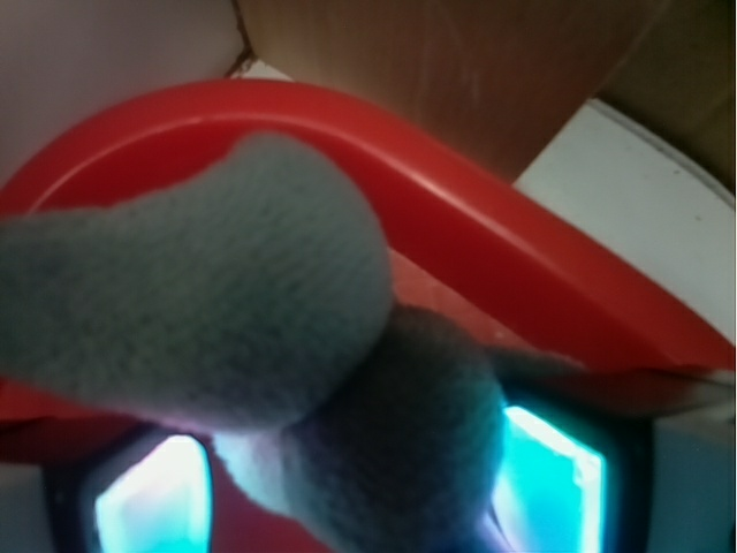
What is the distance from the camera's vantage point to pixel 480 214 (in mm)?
70

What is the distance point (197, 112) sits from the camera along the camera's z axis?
7.4 cm

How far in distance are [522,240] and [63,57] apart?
0.09 m

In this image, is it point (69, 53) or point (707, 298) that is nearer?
point (69, 53)

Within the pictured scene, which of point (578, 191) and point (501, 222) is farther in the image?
point (578, 191)

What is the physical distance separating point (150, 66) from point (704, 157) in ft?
0.44

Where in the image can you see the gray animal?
(229,311)

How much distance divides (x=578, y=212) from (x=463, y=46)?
0.165 feet

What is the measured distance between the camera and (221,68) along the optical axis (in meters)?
0.09

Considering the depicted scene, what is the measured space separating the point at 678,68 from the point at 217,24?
10.6 cm

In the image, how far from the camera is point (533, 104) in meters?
0.06

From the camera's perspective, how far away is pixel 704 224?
0.09 meters

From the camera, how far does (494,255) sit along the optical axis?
7.2 centimetres

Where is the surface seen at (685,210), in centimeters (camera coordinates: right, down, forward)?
(8.5, -1.8, 8.9)

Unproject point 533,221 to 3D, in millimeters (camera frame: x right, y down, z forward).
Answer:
(34, -11, 69)

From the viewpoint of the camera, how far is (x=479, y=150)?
0.254 ft

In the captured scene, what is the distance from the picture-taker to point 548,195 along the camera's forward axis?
0.09 meters
